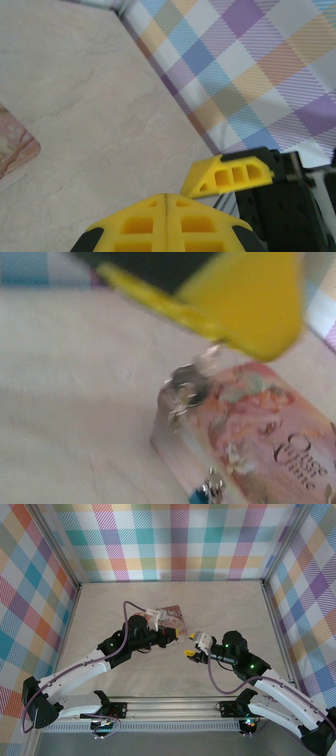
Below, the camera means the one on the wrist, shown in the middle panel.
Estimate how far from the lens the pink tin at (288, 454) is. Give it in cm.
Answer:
33 cm
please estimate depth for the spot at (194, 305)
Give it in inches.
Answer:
3 in
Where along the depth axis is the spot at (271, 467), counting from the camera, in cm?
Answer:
32 cm
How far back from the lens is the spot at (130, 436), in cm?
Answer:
42 cm
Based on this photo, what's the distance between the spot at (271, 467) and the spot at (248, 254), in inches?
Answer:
11 in
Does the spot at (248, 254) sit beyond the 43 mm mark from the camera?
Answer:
yes
